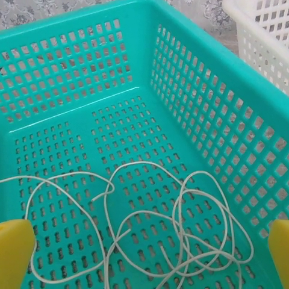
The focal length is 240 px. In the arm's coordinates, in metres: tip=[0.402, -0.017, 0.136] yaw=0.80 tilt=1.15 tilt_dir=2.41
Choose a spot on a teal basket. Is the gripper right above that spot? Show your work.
Teal basket: pixel (192, 90)
Where the gripper would land: (162, 284)
Gap right in the image ~ 0.036 m
Gap up in the image ~ 0.154 m
Image right, in the arm's axes = (cos(yaw), sin(yaw)) = (cos(0.80), sin(0.80)) = (0.697, 0.717)
Image up, in the arm's axes = (-sin(yaw), cos(yaw)) = (-0.717, 0.697)
Move = gap right * image right + gap up * image up = 0.036 * (0.697, 0.717) + 0.154 * (-0.717, 0.697) = (-0.085, 0.133) m
Goal = tip + move = (0.402, -0.017) + (-0.085, 0.133) = (0.317, 0.116) m
Distance to move = sqrt((-0.085)**2 + 0.133**2) = 0.158 m
Lined up (within 0.02 m)? 0.158 >= 0.02, so no
